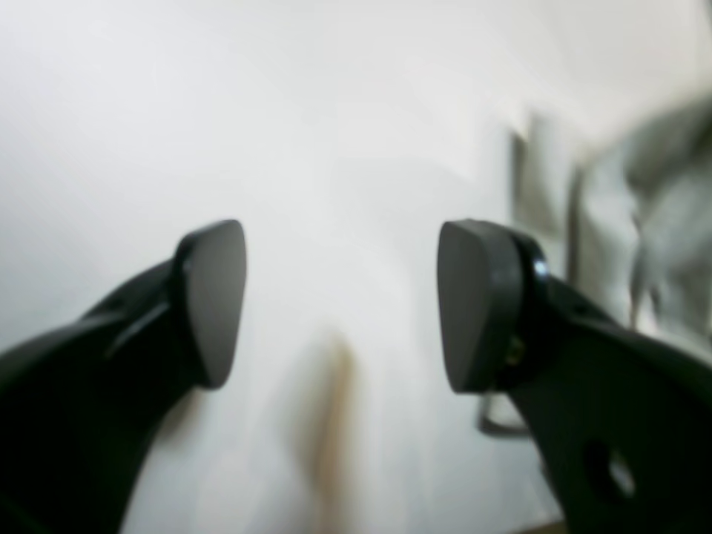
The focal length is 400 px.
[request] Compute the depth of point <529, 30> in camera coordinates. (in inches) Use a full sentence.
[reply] The depth of point <529, 30> is 9.6 inches.
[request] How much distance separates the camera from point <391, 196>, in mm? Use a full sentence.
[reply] Seen from the camera, point <391, 196> lies at a depth of 179 millimeters.
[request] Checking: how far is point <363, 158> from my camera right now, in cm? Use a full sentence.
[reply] The depth of point <363, 158> is 17.1 centimeters.
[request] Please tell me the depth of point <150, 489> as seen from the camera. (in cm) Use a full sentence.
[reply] Point <150, 489> lies at roughly 12.1 centimeters from the camera.
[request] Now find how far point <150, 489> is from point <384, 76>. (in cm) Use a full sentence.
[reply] The Euclidean distance from point <384, 76> to point <150, 489> measures 18.0 centimeters.
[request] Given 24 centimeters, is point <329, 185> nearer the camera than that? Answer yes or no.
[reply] Yes.
